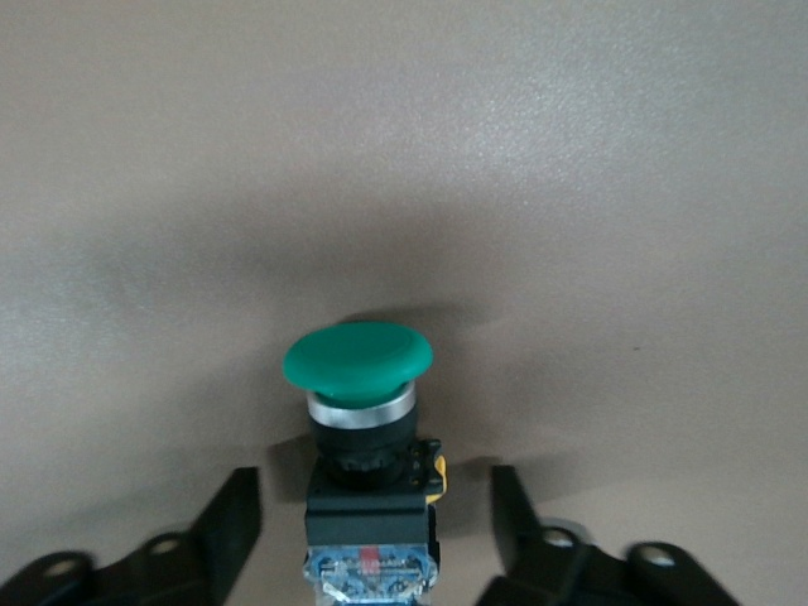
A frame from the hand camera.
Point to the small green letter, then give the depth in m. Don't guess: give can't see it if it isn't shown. can't see it
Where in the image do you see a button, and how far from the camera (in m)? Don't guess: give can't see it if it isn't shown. x=359, y=393, 0.12 metres
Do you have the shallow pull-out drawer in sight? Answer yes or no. No
